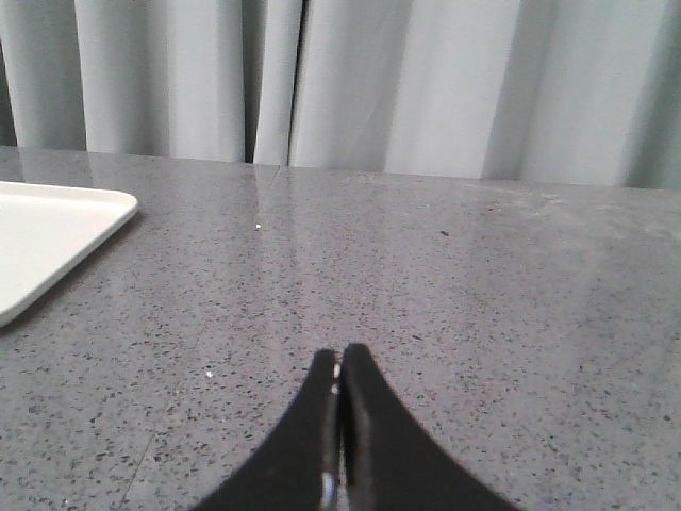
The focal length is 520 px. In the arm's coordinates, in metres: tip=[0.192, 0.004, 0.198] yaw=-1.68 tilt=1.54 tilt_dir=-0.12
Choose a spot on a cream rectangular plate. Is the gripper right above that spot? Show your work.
Cream rectangular plate: at (48, 240)
Where the gripper would land: below the image
Error right in the image ≈ -0.214 m
Error up in the image ≈ 0.261 m
Image right, in the arm's axes = (cos(yaw), sin(yaw)) = (cos(-1.68), sin(-1.68)) = (-0.109, -0.994)
Image up, in the arm's axes = (-sin(yaw), cos(yaw)) = (0.994, -0.109)
Move = error right × image right + error up × image up = -0.214 × (-0.109, -0.994) + 0.261 × (0.994, -0.109) = (0.283, 0.184) m
Goal = tip + move = (0.192, 0.004) + (0.283, 0.184) = (0.475, 0.188) m
Length of the move = √(0.283² + 0.184²) = 0.338 m
Lined up (within 0.02 m)? 0.338 ≥ 0.02, so no
